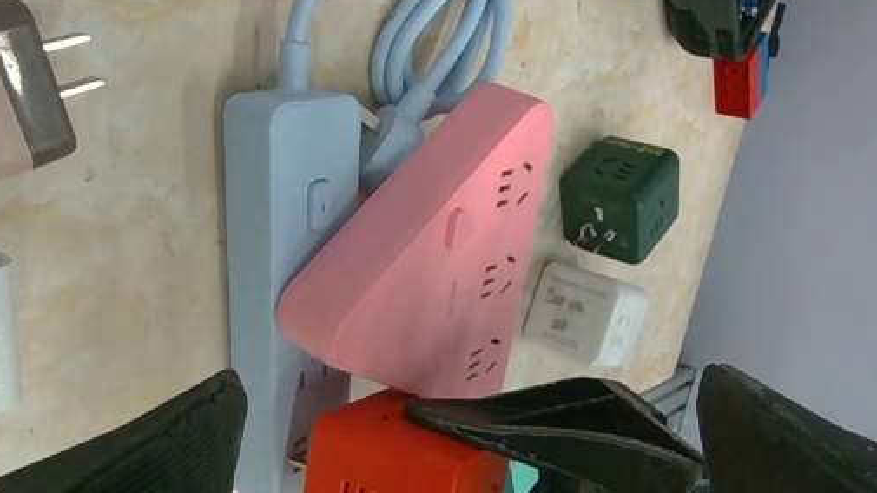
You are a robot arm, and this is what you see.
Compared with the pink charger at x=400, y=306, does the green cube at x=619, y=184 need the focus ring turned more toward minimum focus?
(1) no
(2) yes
1
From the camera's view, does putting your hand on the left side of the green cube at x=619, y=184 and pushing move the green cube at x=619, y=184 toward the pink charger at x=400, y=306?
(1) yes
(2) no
2
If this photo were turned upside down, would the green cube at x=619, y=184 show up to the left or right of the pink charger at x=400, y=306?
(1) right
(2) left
2
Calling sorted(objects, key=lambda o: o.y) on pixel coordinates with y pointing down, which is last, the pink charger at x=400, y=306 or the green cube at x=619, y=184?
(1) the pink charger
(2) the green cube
1
